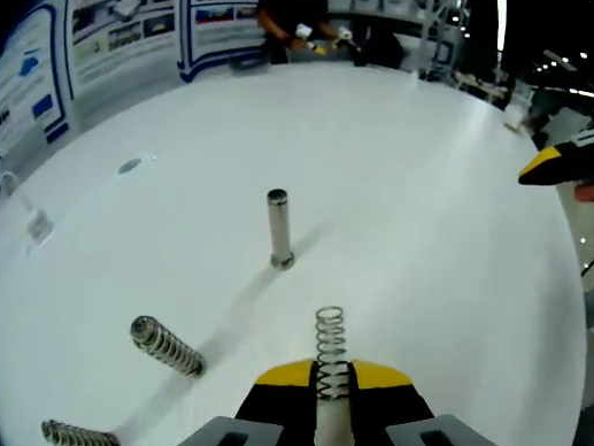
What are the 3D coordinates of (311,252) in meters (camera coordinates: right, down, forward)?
(0.011, 0.021, 0.176)

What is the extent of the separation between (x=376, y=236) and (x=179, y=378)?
17.4 cm

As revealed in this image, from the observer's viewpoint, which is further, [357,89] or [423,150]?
[357,89]

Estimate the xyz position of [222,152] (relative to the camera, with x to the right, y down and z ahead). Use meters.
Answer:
(-0.097, -0.091, 0.296)

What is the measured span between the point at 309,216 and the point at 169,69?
0.932 metres

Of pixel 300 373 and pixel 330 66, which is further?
pixel 330 66

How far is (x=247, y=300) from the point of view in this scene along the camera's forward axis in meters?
0.148

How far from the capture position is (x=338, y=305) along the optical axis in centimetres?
14.5

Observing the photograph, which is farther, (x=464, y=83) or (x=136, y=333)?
(x=464, y=83)

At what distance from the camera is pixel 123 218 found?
8.26 inches

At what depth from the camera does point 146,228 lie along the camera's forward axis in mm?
198

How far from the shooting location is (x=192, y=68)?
1.648 meters

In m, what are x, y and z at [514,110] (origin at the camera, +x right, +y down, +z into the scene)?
(0.748, -0.439, 0.542)

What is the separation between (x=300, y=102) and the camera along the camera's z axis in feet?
1.506

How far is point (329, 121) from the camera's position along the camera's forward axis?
1.229ft

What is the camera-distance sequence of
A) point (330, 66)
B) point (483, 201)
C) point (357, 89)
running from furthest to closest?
point (330, 66) > point (357, 89) > point (483, 201)

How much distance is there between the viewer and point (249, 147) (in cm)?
30.1

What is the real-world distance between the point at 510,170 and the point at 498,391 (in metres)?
0.401

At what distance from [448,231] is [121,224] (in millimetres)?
320

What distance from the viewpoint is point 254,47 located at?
1.930 metres

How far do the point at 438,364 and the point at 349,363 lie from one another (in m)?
0.065

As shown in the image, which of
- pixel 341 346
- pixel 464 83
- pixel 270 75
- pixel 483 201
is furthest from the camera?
pixel 464 83

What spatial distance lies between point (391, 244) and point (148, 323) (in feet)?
0.559
